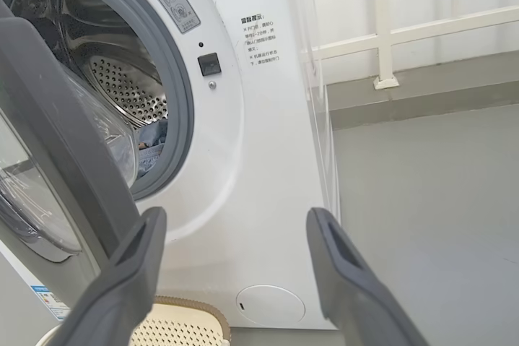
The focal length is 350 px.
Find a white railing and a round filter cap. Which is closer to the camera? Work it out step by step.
White railing: at (486, 17), depth ≈ 94.2 cm
Round filter cap: at (271, 304), depth ≈ 50.7 cm
Depths: 50.7 < 94.2
Answer: round filter cap
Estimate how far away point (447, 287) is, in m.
0.547
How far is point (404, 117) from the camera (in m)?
1.030
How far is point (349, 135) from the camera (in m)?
1.060
